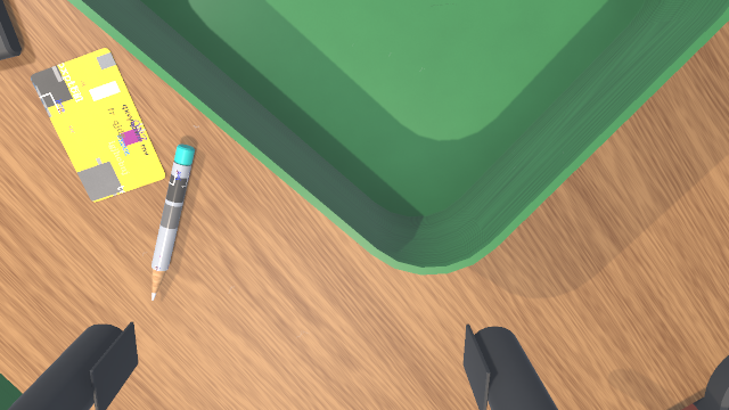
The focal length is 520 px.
Input: Tell me how to nudge the arm so it's aiming right at the card. [centimeters]
Output: 14.9 cm to the left and 2.2 cm up
Input: Tell me how to nudge the arm so it's aiming right at the point at (x=607, y=353). [centimeters]
Output: 19.3 cm to the right and 14.1 cm down
Input: How far must the arm move sideways so the gripper is aligned with the pen? [centimeters]
Output: 10.5 cm to the left
Input: lateral offset of the point at (x=67, y=212) from the gripper fingers? [centimeters]
Output: 17.7 cm to the left
Input: What is the vertical displacement of the point at (x=327, y=352) from the gripper axis in the gripper frame? [centimeters]
Output: 14.1 cm down
